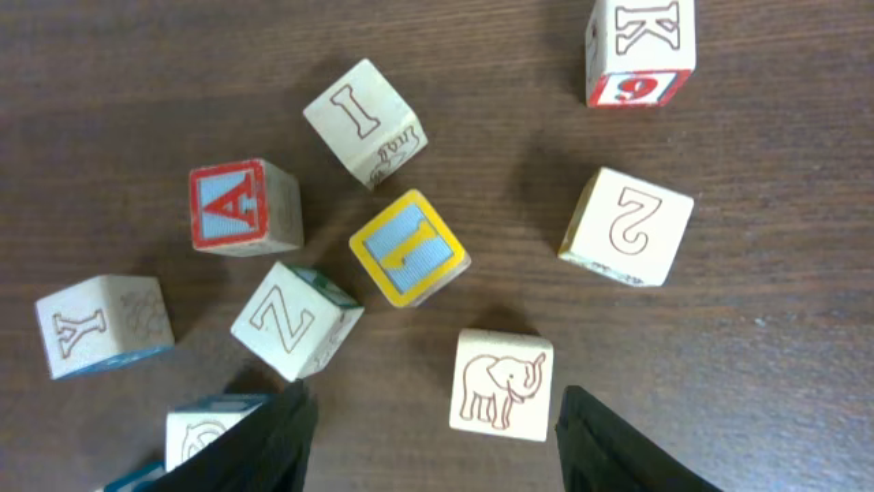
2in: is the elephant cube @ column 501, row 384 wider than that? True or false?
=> False
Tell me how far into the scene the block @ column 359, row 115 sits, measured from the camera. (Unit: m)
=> 0.156m
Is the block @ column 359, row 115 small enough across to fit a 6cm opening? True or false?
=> True
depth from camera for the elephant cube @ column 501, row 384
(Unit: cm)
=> 14.0cm
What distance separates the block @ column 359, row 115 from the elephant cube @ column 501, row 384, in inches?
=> 4.0in
